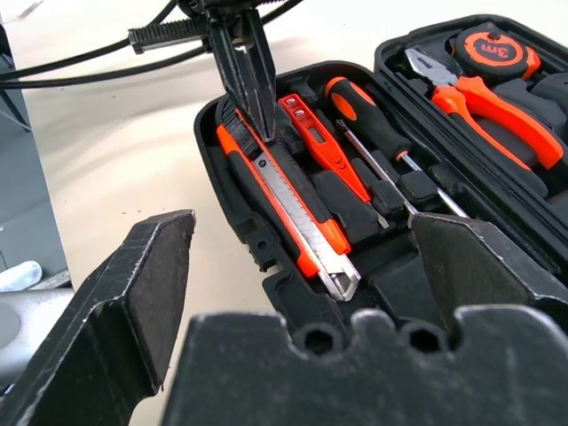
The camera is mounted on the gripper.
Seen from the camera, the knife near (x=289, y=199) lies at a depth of 19.5 cm.
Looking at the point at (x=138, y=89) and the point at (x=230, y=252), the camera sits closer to the point at (x=230, y=252).
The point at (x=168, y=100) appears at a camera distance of 28.4 cm.
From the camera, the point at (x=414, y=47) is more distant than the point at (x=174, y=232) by 18.7 cm.
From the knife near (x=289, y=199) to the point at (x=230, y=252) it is 4.7 cm.
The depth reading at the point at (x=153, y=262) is 7.0 cm.
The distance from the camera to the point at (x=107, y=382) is 5.9 cm.
